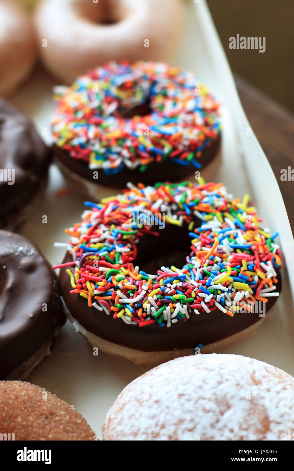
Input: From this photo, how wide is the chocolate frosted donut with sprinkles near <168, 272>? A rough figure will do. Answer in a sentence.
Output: A grasp on the chocolate frosted donut with sprinkles near <168, 272> requires a jaw opening of about 9 centimeters.
